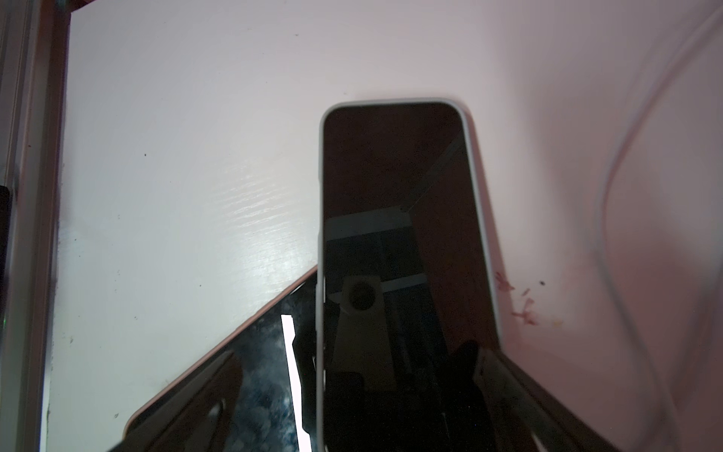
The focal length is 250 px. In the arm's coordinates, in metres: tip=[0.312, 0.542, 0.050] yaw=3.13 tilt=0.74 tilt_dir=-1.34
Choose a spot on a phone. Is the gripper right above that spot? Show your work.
Phone: at (405, 309)
Going straight down, the gripper lands at: (368, 352)
Error right in the image ~ 0.018 m
Error up in the image ~ 0.017 m
Image right, in the arm's axes = (cos(yaw), sin(yaw)) = (cos(3.13), sin(3.13)) = (-1.000, 0.012)
Image up, in the arm's axes = (-sin(yaw), cos(yaw)) = (-0.012, -1.000)
Move = error right * image right + error up * image up = 0.018 * (-1.000, 0.012) + 0.017 * (-0.012, -1.000) = (-0.018, -0.017) m
Goal = tip + move = (0.312, 0.542) + (-0.018, -0.017) = (0.294, 0.525) m
Distance to move = sqrt((-0.018)**2 + (-0.017)**2) = 0.025 m
Lined up (within 0.02 m)? 0.025 >= 0.02, so no
